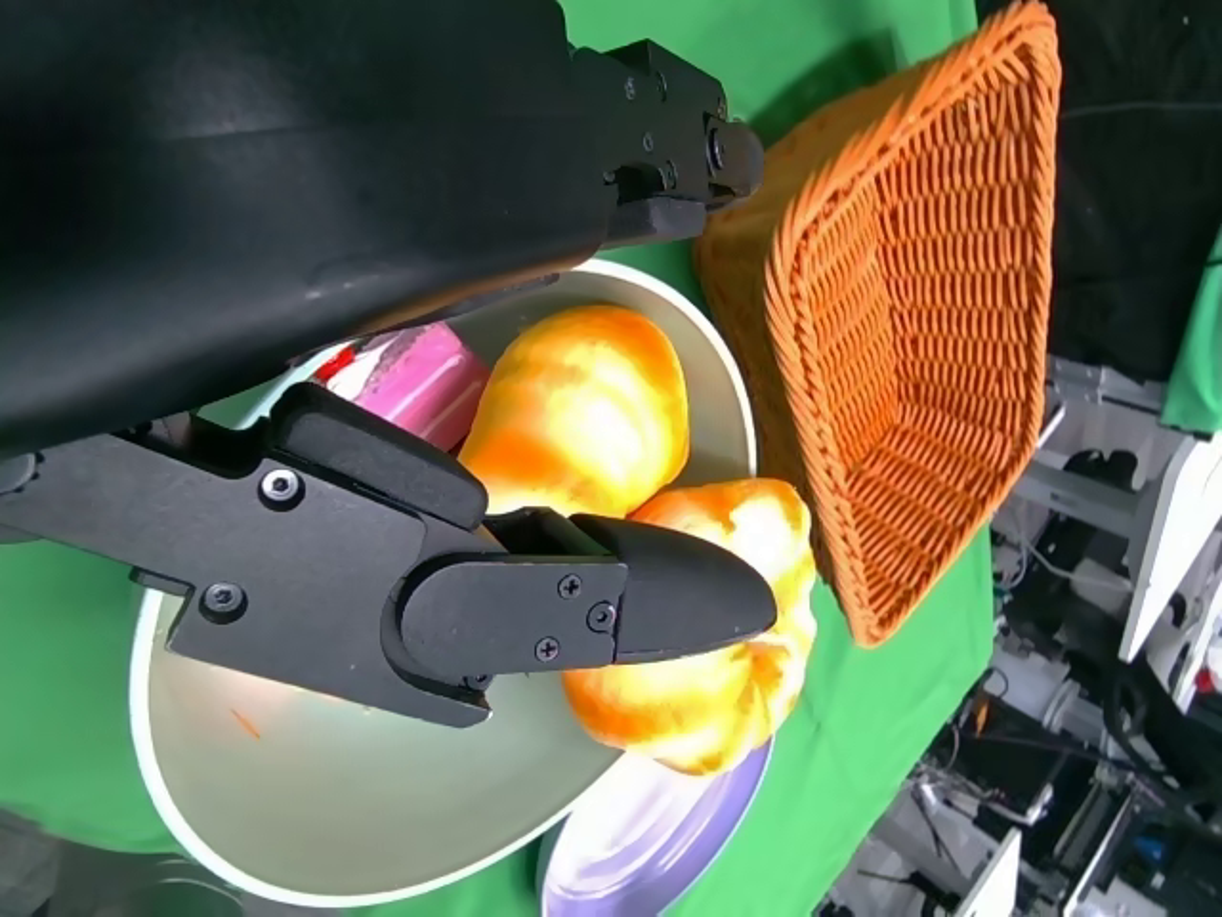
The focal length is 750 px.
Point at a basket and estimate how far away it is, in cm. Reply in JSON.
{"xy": [919, 287], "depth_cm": 43.9}
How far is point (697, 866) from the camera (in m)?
0.54
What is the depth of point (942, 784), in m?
3.14
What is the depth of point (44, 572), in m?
0.23
